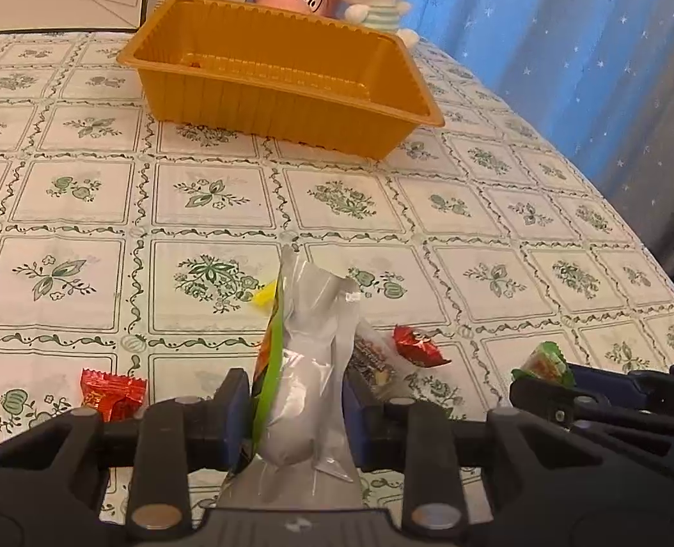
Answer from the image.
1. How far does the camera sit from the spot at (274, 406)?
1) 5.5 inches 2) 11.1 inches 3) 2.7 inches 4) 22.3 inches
1)
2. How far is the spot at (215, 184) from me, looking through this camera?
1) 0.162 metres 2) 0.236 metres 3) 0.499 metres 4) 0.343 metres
4)
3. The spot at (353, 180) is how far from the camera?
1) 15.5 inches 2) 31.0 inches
1)
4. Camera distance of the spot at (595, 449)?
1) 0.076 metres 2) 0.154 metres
1)
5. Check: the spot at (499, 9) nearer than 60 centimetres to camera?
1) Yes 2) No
2)
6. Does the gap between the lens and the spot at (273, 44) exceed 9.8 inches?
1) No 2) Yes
2)
